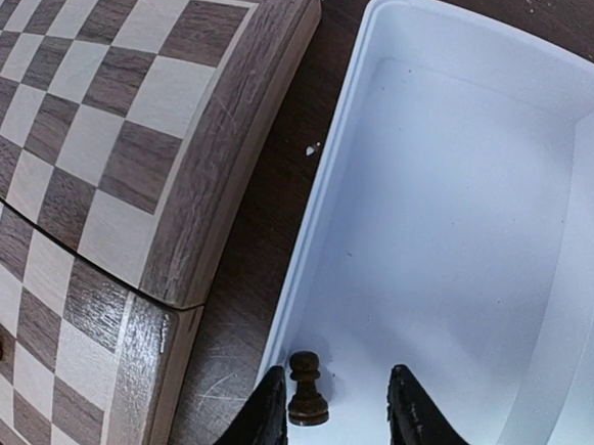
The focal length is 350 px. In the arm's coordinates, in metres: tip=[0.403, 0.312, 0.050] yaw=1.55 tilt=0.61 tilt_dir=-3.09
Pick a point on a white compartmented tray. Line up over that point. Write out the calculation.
White compartmented tray: at (475, 245)
Where the gripper would land: (341, 354)
Error right in the image ≈ 0.054 m
Error up in the image ≈ 0.041 m
Image right, in the arm's axes = (cos(yaw), sin(yaw)) = (cos(1.55), sin(1.55)) = (0.021, 1.000)
Image up, in the arm's axes = (-sin(yaw), cos(yaw)) = (-1.000, 0.021)
Move = error right × image right + error up × image up = 0.054 × (0.021, 1.000) + 0.041 × (-1.000, 0.021) = (-0.040, 0.055) m
New position = tip + move = (0.403, 0.312) + (-0.040, 0.055) = (0.363, 0.367) m
Distance to move = √((-0.040)² + 0.055²) = 0.068 m
Lined up before the move (within 0.02 m)? 0.068 ≥ 0.02, so no
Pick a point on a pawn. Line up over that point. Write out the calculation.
Pawn: at (308, 406)
Where the gripper would land: (341, 354)
Error right in the image ≈ -0.012 m
Error up in the image ≈ -0.017 m
Image right, in the arm's axes = (cos(yaw), sin(yaw)) = (cos(1.55), sin(1.55)) = (0.021, 1.000)
Image up, in the arm's axes = (-sin(yaw), cos(yaw)) = (-1.000, 0.021)
Move = error right × image right + error up × image up = -0.012 × (0.021, 1.000) + (-0.017) × (-1.000, 0.021) = (0.017, -0.012) m
New position = tip + move = (0.403, 0.312) + (0.017, -0.012) = (0.420, 0.300) m
Distance to move = √(0.017² + (-0.012)²) = 0.021 m
Lined up before the move (within 0.02 m)? 0.021 ≥ 0.02, so no
